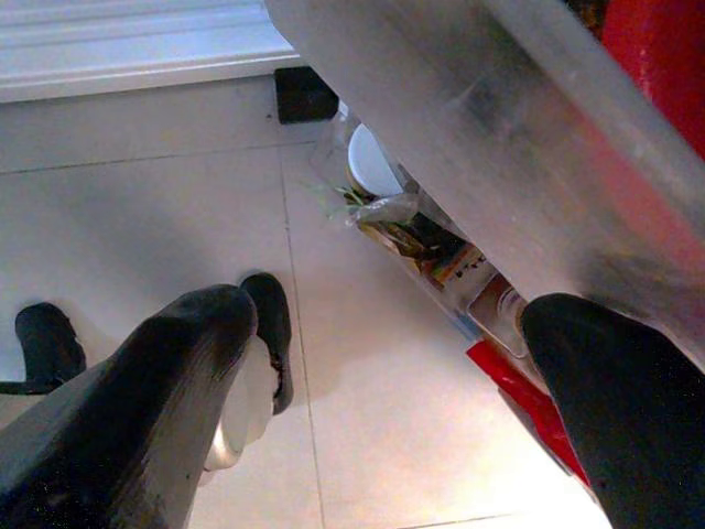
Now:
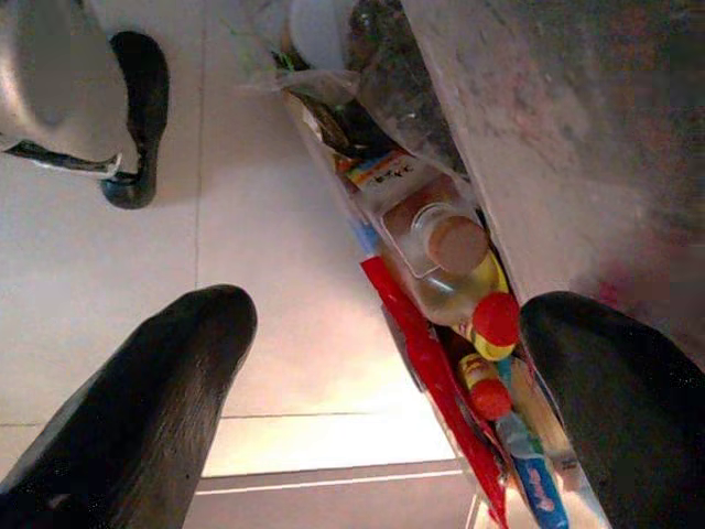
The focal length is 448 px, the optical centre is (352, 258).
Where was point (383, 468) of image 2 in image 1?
out of view
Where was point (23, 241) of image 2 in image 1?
hidden
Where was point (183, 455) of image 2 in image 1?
on the gripper
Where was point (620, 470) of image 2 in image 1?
on the gripper
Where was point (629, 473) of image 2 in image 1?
on the gripper
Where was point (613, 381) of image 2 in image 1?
on the gripper
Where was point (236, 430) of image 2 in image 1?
out of view
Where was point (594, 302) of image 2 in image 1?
on the gripper
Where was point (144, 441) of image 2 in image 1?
on the gripper
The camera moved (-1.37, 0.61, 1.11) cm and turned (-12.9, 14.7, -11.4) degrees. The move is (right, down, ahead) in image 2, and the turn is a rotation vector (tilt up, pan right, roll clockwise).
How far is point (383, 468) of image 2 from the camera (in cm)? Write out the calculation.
Match in image 1: out of view, so can't triangulate
Depth by eye ≈ 82.1 cm
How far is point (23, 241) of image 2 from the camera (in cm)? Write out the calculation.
Match in image 1: hidden, so can't triangulate
Depth by eye ≈ 56.4 cm
